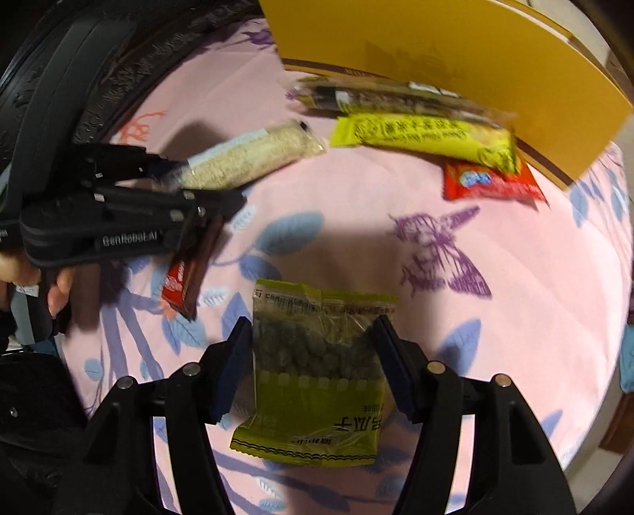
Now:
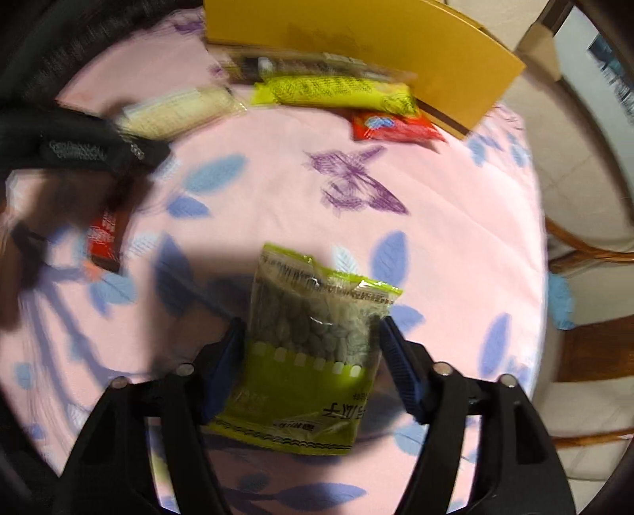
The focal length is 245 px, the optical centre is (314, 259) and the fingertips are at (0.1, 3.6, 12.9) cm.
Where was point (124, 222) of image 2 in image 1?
[198, 271]
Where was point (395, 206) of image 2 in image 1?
[478, 287]
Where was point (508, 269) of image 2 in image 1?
[579, 360]
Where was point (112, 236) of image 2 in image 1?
[185, 287]
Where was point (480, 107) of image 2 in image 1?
[587, 151]
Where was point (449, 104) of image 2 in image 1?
[554, 147]
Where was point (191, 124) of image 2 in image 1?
[263, 170]
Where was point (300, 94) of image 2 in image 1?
[384, 136]
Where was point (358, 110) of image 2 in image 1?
[452, 159]
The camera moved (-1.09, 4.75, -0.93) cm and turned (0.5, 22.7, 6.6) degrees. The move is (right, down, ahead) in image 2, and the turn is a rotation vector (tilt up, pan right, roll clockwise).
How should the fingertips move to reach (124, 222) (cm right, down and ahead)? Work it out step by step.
Same point in image 1: (198, 271)
Lens distortion: too large to triangulate
Depth ≈ 12.1 cm
Right of the camera ≈ -12.3 cm
Down from the camera ≈ -2.4 cm
Offset = (right, down, depth) - fingertips = (-12.3, -2.4, 12.1) - (0.1, 3.6, 12.9) = (-12.4, -6.0, -0.8) cm
Between the fingers? no
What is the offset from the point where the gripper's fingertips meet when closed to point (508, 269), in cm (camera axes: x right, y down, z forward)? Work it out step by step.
Same point in image 1: (579, 360)
Lens distortion: too large to triangulate
Depth ≈ 16.5 cm
Right of the camera ≈ 17.1 cm
Down from the camera ≈ 0.9 cm
Offset = (right, down, depth) - fingertips = (17.1, 0.9, 16.5) - (0.1, 3.6, 12.9) = (17.0, -2.7, 3.6) cm
Between the fingers? no
